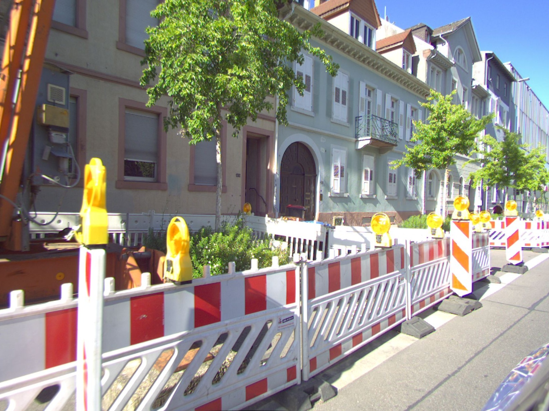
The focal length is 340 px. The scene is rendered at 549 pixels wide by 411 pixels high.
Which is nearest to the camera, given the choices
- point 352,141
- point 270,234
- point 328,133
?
point 270,234

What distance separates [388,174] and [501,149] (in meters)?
9.28

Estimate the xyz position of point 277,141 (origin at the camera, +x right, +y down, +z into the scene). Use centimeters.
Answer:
(8, -234, 1296)

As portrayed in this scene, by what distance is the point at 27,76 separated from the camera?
97.5 inches

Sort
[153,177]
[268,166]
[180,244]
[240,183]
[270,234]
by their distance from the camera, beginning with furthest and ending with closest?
[268,166], [240,183], [153,177], [270,234], [180,244]

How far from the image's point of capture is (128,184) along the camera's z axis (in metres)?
8.93

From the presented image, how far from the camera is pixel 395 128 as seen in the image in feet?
67.3

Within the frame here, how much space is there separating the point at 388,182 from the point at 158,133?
14027 millimetres

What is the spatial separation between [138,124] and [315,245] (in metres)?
5.96

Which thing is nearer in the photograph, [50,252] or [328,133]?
[50,252]

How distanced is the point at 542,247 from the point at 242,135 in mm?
10936

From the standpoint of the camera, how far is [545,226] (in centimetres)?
1256

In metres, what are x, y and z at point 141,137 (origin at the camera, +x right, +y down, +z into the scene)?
(-3.78, -1.85, 9.38)

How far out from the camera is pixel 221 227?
6.72 meters

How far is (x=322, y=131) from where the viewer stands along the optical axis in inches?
598

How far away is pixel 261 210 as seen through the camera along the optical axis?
13.3 m

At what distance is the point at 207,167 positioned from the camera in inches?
435

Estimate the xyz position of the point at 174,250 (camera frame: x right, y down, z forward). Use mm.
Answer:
(-1766, 770, 5880)

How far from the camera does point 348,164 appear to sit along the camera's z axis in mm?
16760

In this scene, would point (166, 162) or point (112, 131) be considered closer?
point (112, 131)

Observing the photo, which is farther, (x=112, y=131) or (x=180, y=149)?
(x=180, y=149)

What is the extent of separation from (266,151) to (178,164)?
4.00 m

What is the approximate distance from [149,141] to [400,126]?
51.5ft
